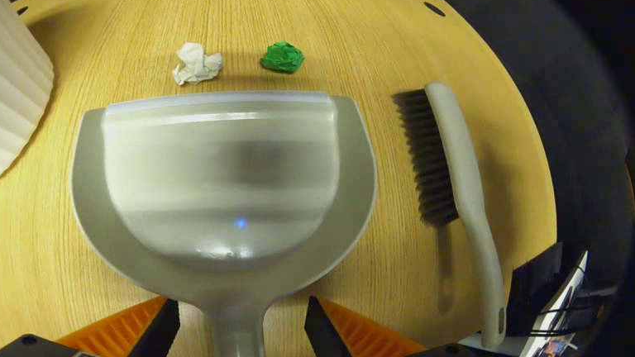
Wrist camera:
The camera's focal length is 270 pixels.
Prompt: Please compare point (x=276, y=19) and point (x=136, y=348) and say which is nearer to the camera.
Response: point (x=136, y=348)

Prompt: is the camera less than 0.6 m away from point (x=350, y=48)
Write 1 for yes and 0 for no.
Response: 1

Prompt: Find the depth of point (x=68, y=323). Give it in m.
Response: 0.107

Prompt: How much farther off is point (x=401, y=79) than point (x=280, y=154) in m?
Response: 0.112

Prompt: Could you estimate how far point (x=408, y=100) is from the camera in m?
Response: 0.284

